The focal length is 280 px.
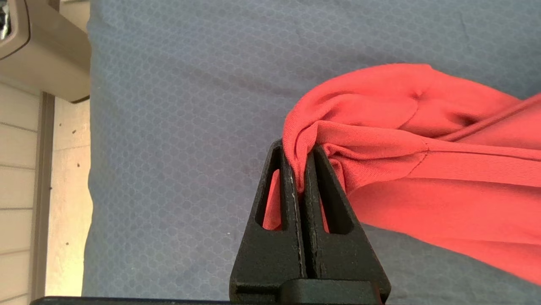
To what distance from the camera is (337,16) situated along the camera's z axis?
0.220 meters

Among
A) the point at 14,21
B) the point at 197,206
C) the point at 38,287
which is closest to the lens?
the point at 197,206

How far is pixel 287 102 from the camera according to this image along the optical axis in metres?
0.214

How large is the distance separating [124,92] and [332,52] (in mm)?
179

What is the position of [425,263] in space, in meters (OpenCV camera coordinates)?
(0.101, 0.070, 0.181)

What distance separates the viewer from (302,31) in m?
0.221

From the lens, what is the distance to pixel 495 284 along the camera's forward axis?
17.4 centimetres

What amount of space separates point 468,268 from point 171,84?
254 mm

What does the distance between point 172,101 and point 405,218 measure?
191 mm

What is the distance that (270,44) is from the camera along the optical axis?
22.3cm

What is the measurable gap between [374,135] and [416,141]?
0.026 metres

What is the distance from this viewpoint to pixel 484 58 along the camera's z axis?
20.0cm

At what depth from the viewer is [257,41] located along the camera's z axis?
22.5cm

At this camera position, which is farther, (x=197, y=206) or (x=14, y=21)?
(x=14, y=21)

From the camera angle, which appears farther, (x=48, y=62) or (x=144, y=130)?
(x=48, y=62)

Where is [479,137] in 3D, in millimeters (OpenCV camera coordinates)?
(117, -10, 156)

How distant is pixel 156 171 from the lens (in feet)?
0.717

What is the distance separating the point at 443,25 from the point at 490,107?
8.1 centimetres

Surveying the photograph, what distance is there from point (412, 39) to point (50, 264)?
44.75 inches

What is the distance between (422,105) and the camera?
166 millimetres

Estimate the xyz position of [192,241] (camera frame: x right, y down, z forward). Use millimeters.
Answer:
(-58, 63, 204)

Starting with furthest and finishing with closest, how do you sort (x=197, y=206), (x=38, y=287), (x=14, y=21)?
1. (x=38, y=287)
2. (x=14, y=21)
3. (x=197, y=206)

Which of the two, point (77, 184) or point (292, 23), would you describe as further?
point (77, 184)
